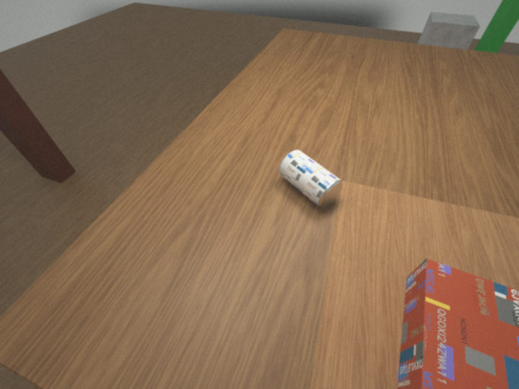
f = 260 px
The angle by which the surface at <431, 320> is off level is 0 degrees.
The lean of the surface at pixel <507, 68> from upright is 90 degrees.
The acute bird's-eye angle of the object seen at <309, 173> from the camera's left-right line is 52 degrees.
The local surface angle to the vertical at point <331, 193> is 1 degree.
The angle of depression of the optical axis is 49 degrees.
